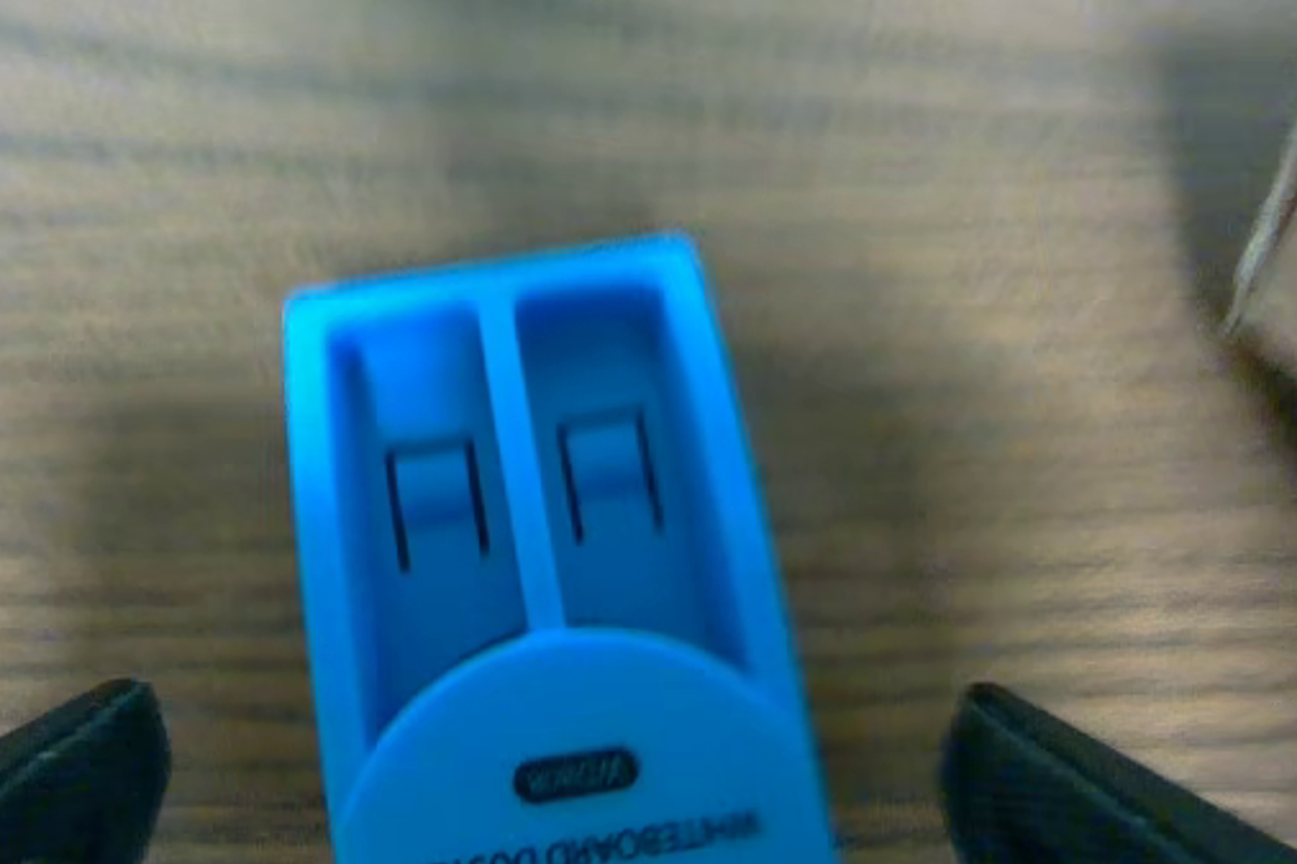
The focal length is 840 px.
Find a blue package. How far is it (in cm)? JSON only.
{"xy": [567, 742], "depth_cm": 8.5}
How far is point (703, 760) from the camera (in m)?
0.09
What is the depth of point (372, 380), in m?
0.10
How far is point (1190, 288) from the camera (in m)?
0.13
